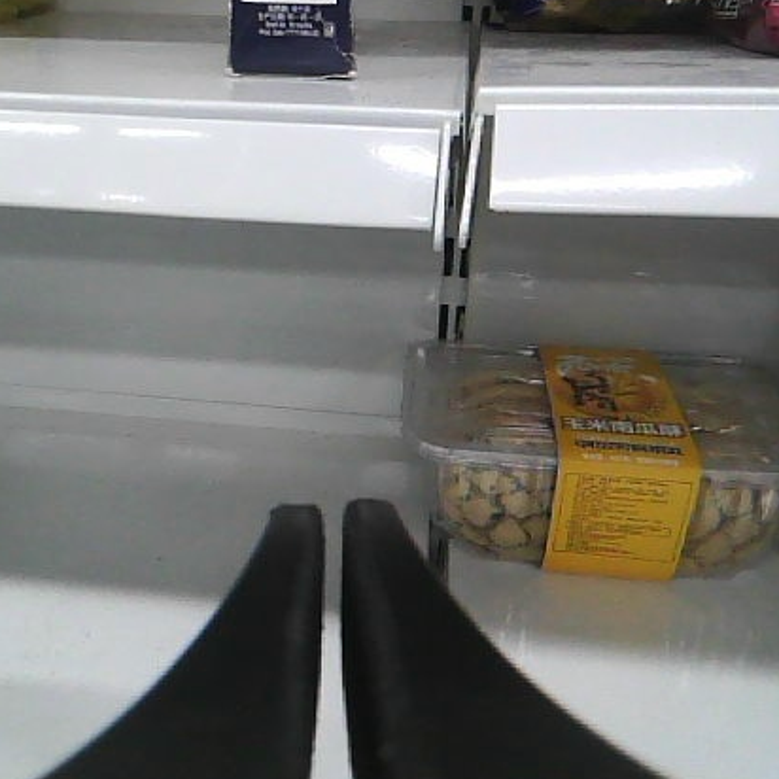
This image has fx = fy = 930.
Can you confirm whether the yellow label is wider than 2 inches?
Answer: yes
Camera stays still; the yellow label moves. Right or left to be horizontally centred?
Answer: left
